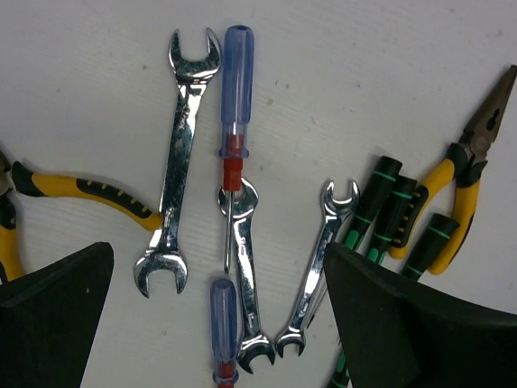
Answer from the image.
The wrench @ (x=162, y=255), relative to the gripper: left side or right side? Reply in plain English.
The side of the gripper that the wrench @ (x=162, y=255) is on is the left.
L/R offset to the pliers @ (x=0, y=177) from the tips? (in centimeters) Reply in plain English.
Relative to the jaws, the side-to-side position of the pliers @ (x=0, y=177) is 13.5 cm left.
Is the fingertip distance to the blue screwdriver @ (x=223, y=292) shorter than 22 cm?
Yep.
How far off are the gripper fingertips from the stored screwdriver @ (x=239, y=39)? (in centimeters) Reply in plain English.
The distance from the fingertips to the stored screwdriver @ (x=239, y=39) is 13.8 cm.
